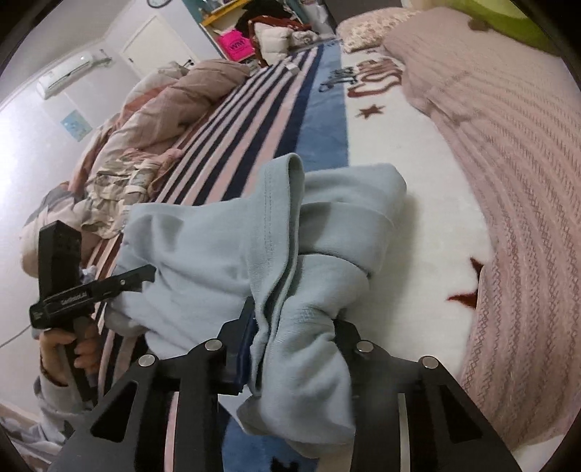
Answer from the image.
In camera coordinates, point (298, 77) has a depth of 48 centimetres.
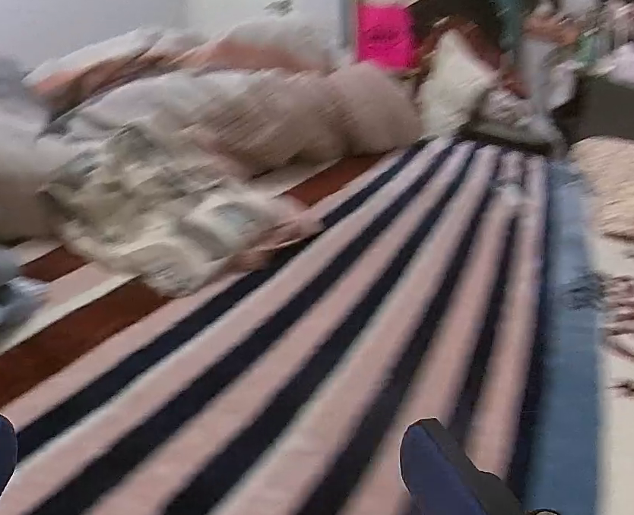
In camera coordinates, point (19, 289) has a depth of 43 centimetres.
